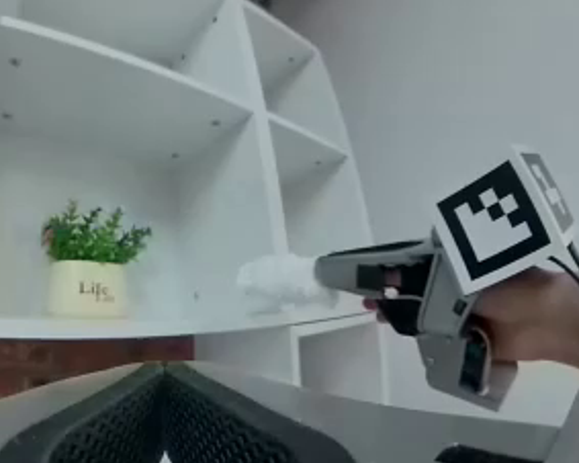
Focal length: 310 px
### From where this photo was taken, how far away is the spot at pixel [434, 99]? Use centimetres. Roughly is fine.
Roughly 95 cm.

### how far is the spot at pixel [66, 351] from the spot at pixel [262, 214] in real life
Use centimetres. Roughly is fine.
Roughly 41 cm.

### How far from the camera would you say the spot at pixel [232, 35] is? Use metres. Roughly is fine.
0.54 m, roughly.

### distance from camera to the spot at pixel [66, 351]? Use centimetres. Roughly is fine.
It's 42 cm away.

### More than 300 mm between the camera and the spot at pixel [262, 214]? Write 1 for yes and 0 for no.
1

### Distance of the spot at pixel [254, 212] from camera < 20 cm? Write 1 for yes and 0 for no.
0

